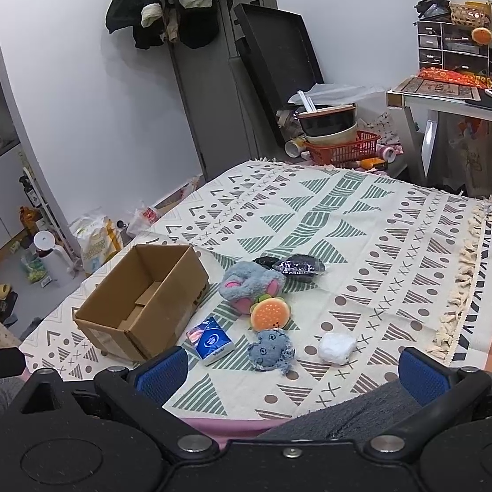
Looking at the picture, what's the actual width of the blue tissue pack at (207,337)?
2.0 inches.
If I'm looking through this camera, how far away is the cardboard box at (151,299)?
17.3 inches.
